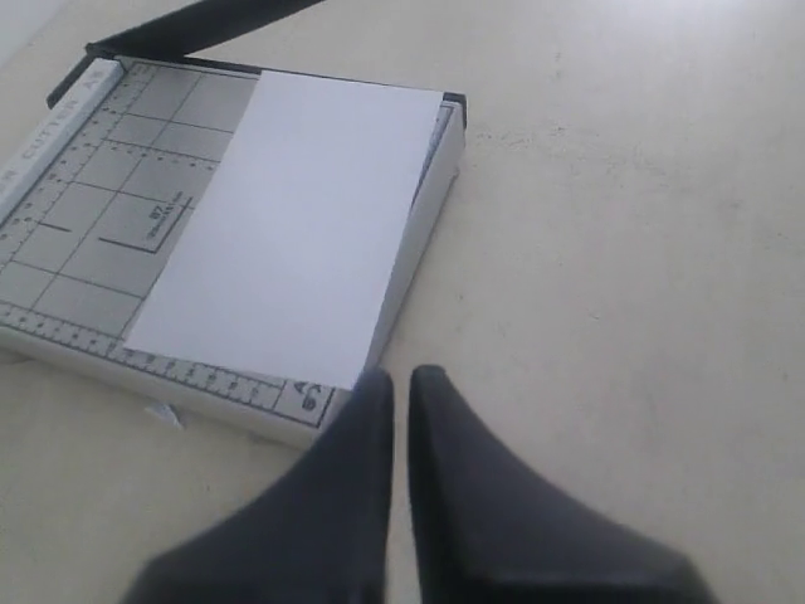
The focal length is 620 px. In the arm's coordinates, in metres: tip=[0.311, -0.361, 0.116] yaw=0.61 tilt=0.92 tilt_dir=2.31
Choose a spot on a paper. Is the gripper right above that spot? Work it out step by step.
Paper: pixel (269, 288)
Spot straight below the gripper: (460, 545)
Error right in the picture ≈ -0.076 m
Error up in the picture ≈ 0.099 m
Picture right, in the arm's axes = (cos(yaw), sin(yaw)) = (cos(0.61), sin(0.61)) = (0.820, 0.573)
Picture up, in the arm's axes = (-sin(yaw), cos(yaw)) = (-0.573, 0.820)
Move = error right × picture right + error up × picture up = -0.076 × (0.820, 0.573) + 0.099 × (-0.573, 0.820) = (-0.119, 0.038) m
Target = tip + move = (0.311, -0.361) + (-0.119, 0.038) = (0.192, -0.323) m
Distance to move = √((-0.119)² + 0.038²) = 0.125 m
Lined up (within 0.02 m)? 0.125 ≥ 0.02, so no
